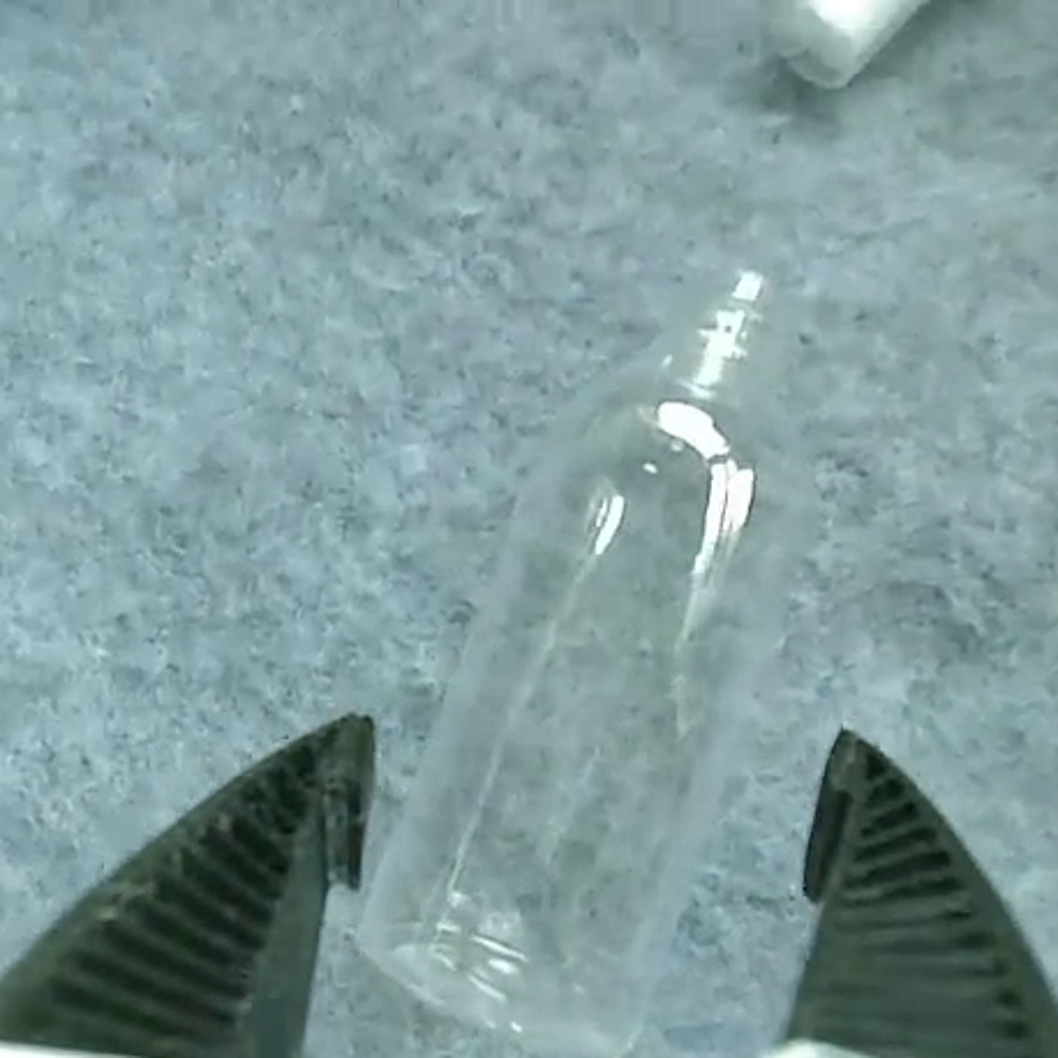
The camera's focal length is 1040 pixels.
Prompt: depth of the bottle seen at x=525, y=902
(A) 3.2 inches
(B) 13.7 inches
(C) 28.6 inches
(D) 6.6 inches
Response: D

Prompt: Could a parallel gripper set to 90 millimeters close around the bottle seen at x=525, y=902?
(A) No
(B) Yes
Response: B

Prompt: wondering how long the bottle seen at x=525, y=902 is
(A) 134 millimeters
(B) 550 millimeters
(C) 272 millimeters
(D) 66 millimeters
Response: A

